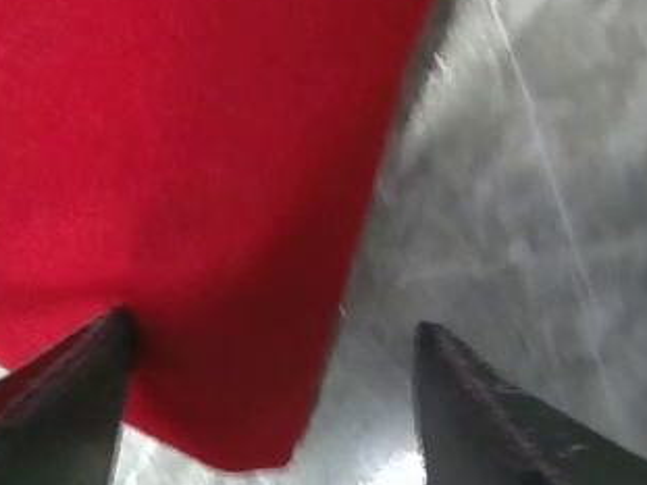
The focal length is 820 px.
Query: Taking depth into account, what's the distance between the spot at pixel 392,246 and the spot at pixel 340,481?
Result: about 2.0 inches
Query: Taking depth into account, what's the distance between the spot at pixel 583,352 and the spot at pixel 238,373?
Result: about 2.6 inches
Query: Taking depth into account, what's the distance between the spot at pixel 508,105 and the spot at pixel 442,311?
Result: about 1.5 inches
Query: How far off is the spot at pixel 238,373 from whoever took this picture?
Result: about 6.3 inches
Query: Estimate depth: the spot at pixel 583,352.
Result: about 5.8 inches
Query: Would the spot at pixel 392,246 be more than 4.5 inches from the camera in this shot? Yes or no?
Result: yes
Query: Which one's further back, the spot at pixel 53,483 or the spot at pixel 508,105?
Result: the spot at pixel 508,105
Query: please estimate depth for the spot at pixel 340,481
Result: about 6.5 inches
